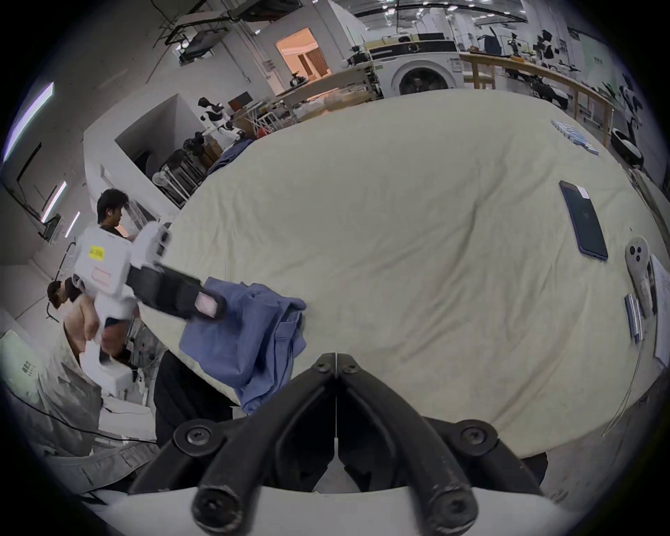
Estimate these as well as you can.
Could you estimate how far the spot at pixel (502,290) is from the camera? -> 179 millimeters.
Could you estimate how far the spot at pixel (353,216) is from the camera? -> 331 millimeters.
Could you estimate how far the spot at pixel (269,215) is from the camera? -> 436 millimeters.
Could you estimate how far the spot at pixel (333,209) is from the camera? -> 361 millimeters.
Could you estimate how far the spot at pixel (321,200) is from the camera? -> 389 millimeters.
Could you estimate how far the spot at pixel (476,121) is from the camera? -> 356 millimeters.
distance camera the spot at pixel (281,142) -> It's roughly 756 millimeters from the lens.
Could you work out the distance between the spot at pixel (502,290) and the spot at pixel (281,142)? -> Around 935 millimeters.
